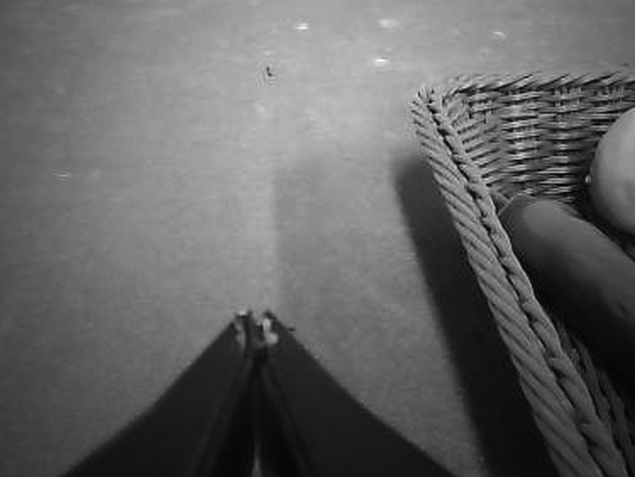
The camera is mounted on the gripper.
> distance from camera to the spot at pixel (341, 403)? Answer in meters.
0.099 m.
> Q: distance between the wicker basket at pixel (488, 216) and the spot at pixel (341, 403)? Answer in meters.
0.176 m.
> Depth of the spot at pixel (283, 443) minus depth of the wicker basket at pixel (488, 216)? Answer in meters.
-0.167 m.
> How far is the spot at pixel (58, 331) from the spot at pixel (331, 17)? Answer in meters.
0.374 m.
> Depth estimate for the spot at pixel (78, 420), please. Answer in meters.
0.270 m.
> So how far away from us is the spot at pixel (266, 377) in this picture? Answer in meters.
0.107 m.
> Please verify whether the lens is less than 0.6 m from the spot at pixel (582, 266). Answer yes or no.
Yes.
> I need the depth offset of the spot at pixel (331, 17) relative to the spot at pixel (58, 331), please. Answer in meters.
0.288 m.
